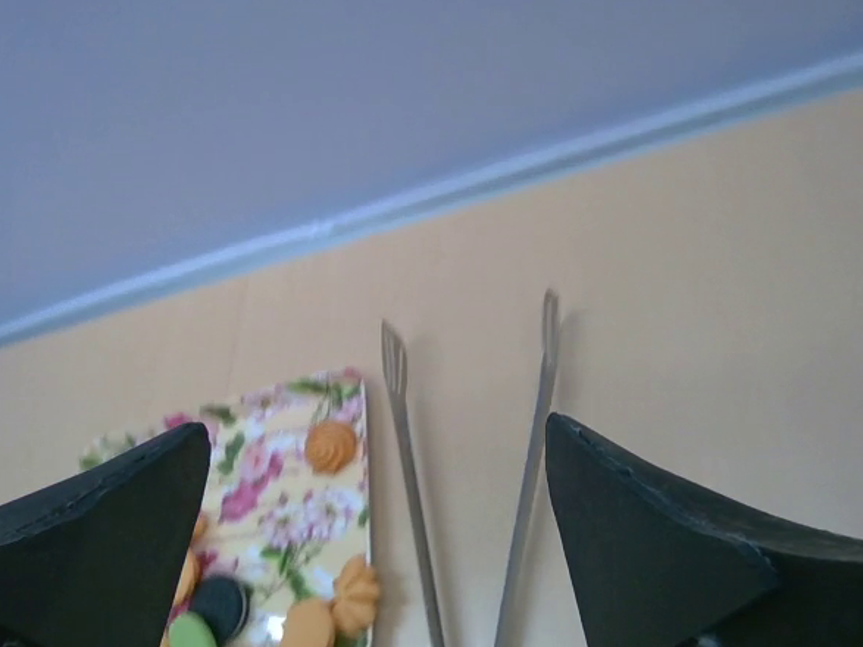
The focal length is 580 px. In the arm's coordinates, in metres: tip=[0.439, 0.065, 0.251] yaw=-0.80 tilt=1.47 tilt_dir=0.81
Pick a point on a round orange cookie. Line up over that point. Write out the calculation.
Round orange cookie: at (309, 633)
Where the gripper would land: (564, 596)
Error right in the image ≈ -0.153 m
Error up in the image ≈ -0.009 m
Image right, in the arm's axes = (cos(yaw), sin(yaw)) = (cos(-0.80), sin(-0.80)) = (0.697, -0.717)
Image up, in the arm's axes = (-sin(yaw), cos(yaw)) = (0.717, 0.697)
Move = error right × image right + error up × image up = -0.153 × (0.697, -0.717) + (-0.009) × (0.717, 0.697) = (-0.113, 0.103) m
Goal = tip + move = (0.439, 0.065) + (-0.113, 0.103) = (0.326, 0.168) m
Distance to move = √((-0.113)² + 0.103²) = 0.153 m
Lined up before moving (within 0.02 m)? 0.153 ≥ 0.02, so no
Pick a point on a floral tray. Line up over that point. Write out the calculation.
Floral tray: at (285, 525)
Where the gripper would land: (564, 596)
Error right in the image ≈ -0.187 m
Error up in the image ≈ 0.066 m
Image right, in the arm's axes = (cos(yaw), sin(yaw)) = (cos(-0.80), sin(-0.80)) = (0.697, -0.717)
Image up, in the arm's axes = (-sin(yaw), cos(yaw)) = (0.717, 0.697)
Move = error right × image right + error up × image up = -0.187 × (0.697, -0.717) + 0.066 × (0.717, 0.697) = (-0.083, 0.180) m
Goal = tip + move = (0.439, 0.065) + (-0.083, 0.180) = (0.356, 0.245) m
Distance to move = √((-0.083)² + 0.180²) = 0.198 m
Lined up before moving (within 0.02 m)? 0.198 ≥ 0.02, so no
